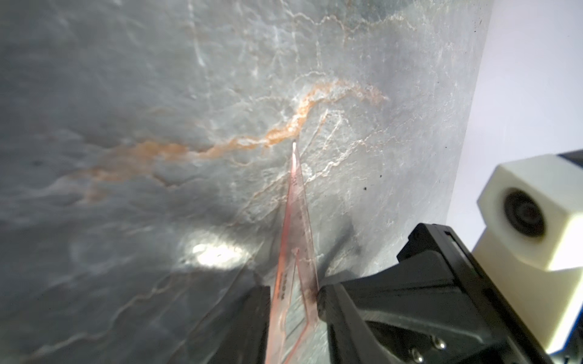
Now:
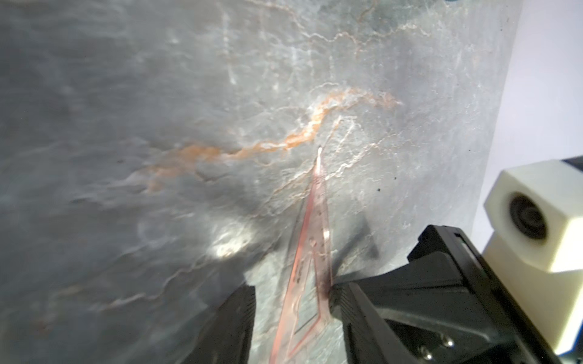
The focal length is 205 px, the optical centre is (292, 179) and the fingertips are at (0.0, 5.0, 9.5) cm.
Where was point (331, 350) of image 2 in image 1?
[317, 358]
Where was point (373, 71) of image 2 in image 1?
[361, 62]
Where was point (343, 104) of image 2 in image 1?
[330, 97]
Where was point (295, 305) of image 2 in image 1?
[281, 323]
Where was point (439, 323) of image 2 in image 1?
[431, 325]
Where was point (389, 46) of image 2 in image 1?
[377, 37]
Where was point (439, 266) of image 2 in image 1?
[430, 266]
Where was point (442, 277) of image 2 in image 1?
[433, 276]
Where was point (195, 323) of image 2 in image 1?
[159, 357]
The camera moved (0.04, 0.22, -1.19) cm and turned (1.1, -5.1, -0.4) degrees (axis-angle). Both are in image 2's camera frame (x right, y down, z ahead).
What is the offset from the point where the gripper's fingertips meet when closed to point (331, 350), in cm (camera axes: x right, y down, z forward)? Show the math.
Same point in image 1: (317, 358)
Lens distortion: small
Without the rotation = (317, 358) rotated by (-1.1, 5.1, 0.4) degrees = (335, 368)
Disparity in y = 368 - 350 = 18 px
Pixels from centre = 368 - 179 = 189 px
Depth = (focal length × move down - pixels from centre × move ahead) / disparity = (205 × 0.22 - 189 × (-1.19)) / 18 = (45.1 - (-224.91)) / 18 = 270.01 / 18 = 15.0 cm
Right of the camera ≈ 2.9 cm
Down from the camera ≈ 11.8 cm
From the fingertips = (right, down, depth) - fingertips = (2.9, 11.8, 15.0) - (0.0, 5.0, 9.5) = (2.9, 6.8, 5.5) cm
Is that point where the fingertips would close? no
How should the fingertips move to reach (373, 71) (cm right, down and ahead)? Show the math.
Same point in image 1: (361, 62)
Lens distortion: small
Without the rotation = (361, 62) rotated by (-1.1, 5.1, 0.4) degrees = (382, 64)
Disparity in x = 382 - 373 = 9 px, too small to triangulate
Depth by eye ≈ 13.2 cm
Right of the camera ≈ 5.2 cm
Down from the camera ≈ -6.5 cm
From the fingertips = (right, down, depth) - fingertips = (5.2, -6.5, 13.2) - (0.0, 5.0, 9.5) = (5.2, -11.5, 3.7) cm
Is that point where the fingertips would close? no
